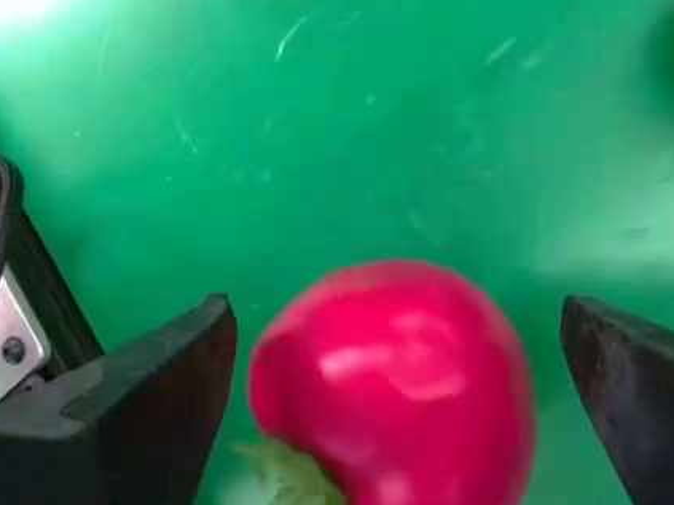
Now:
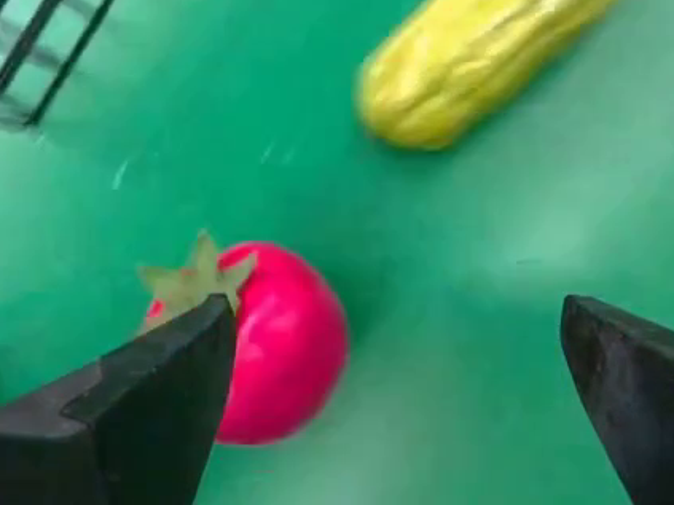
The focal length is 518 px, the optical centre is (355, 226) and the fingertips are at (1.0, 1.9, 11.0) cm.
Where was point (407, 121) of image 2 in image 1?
out of view
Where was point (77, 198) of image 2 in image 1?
[227, 59]
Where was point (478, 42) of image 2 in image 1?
out of view
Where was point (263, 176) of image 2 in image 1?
[478, 83]
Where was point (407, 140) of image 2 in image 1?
out of view
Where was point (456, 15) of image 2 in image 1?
out of view
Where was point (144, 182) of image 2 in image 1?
[317, 56]
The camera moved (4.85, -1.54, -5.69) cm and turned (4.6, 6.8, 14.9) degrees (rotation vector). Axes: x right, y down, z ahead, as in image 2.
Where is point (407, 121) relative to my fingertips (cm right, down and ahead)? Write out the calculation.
In image 1: out of view, so can't triangulate
Depth ≈ 17.5 cm
Right of the camera = (x - centre x) · depth / focal length = (407 - 355) · 17.5 / 518 = 1.8 cm
Down from the camera = (y - centre y) · depth / focal length = (121 - 226) · 17.5 / 518 = -3.5 cm
From the fingertips = (right, down, depth) - fingertips = (1.8, -3.5, 17.5) - (1.0, 1.9, 11.0) = (0.8, -5.4, 6.5) cm
Between the fingers? no
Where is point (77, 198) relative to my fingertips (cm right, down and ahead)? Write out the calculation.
In image 1: (227, 59)
Lens distortion: small
Without the rotation = (227, 59) rotated by (-4.6, -6.8, -14.9) degrees = (129, 145)
Shift in y = 145 - 198 = -53 px
Pixels from centre = 145 - 226 = -81 px
Depth = (focal length · move down - pixels from centre · move ahead) / shift = (518 · (-1.54) - (-81) · (-5.69)) / (-53) = (-797.72 - 460.89) / (-53) = -1258.61 / (-53) = 23.7 cm
Right of the camera = (x - centre x) · depth / focal length = (77 - 355) · 23.7 / 518 = -12.7 cm
Down from the camera = (y - centre y) · depth / focal length = (198 - 226) · 23.7 / 518 = -1.3 cm
From the fingertips = (right, down, depth) - fingertips = (-12.7, -1.3, 23.7) - (1.0, 1.9, 11.0) = (-13.7, -3.2, 12.7) cm
Between the fingers? no
